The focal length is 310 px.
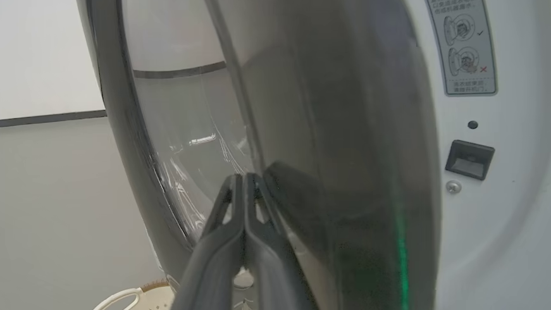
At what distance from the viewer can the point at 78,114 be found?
55.34 inches

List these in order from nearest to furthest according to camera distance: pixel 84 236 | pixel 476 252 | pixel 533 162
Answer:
pixel 533 162 → pixel 476 252 → pixel 84 236

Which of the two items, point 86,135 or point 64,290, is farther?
point 86,135

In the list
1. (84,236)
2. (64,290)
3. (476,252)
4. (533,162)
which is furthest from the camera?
(84,236)

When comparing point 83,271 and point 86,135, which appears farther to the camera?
point 86,135

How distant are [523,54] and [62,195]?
1.067 m

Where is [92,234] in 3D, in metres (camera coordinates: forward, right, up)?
(0.738, -0.465, -0.206)

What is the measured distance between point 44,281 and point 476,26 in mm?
822

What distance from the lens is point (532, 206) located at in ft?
0.541

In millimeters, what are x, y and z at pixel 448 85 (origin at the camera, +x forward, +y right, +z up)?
(174, 92, 38)

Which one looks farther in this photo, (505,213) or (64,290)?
(64,290)

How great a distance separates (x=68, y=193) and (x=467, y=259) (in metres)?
1.015

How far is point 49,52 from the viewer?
1.233 meters

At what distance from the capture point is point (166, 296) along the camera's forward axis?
1.627 feet

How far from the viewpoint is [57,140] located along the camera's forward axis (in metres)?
1.205

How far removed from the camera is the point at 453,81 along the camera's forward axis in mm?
171

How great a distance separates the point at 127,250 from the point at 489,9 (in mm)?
765

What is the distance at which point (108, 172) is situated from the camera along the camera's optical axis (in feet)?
3.249

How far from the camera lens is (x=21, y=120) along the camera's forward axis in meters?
1.333

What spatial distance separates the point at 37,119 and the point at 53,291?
3.814ft

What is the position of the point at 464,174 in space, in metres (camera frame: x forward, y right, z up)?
(0.190, 0.107, -0.011)

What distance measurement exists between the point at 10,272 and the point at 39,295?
125 millimetres

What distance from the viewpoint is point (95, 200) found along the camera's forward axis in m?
0.855
